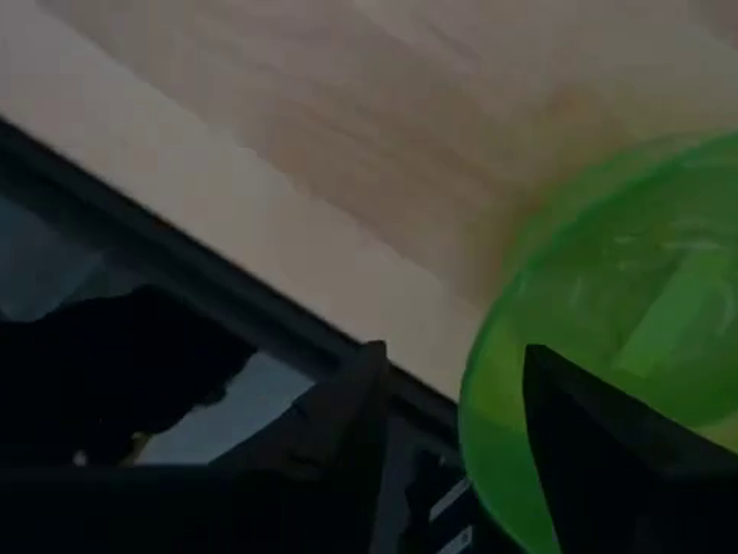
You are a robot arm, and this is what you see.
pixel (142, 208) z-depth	5.7 in
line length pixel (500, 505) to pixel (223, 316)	3.8 in
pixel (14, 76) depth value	5.1 in
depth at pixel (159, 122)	5.1 in
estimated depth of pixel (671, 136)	4.5 in
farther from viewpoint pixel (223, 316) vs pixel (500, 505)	Pixel (223, 316)
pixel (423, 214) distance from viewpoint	5.2 in
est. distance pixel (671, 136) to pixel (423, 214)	2.5 in
